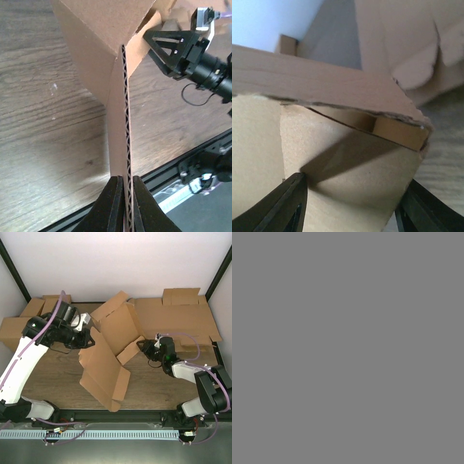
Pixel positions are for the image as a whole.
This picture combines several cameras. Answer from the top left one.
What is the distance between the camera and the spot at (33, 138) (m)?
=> 0.361
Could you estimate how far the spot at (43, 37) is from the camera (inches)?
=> 14.4
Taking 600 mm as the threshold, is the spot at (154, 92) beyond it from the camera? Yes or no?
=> No.
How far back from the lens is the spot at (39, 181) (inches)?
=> 14.4
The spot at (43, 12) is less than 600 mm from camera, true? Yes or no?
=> Yes.
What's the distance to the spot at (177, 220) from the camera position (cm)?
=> 52.9
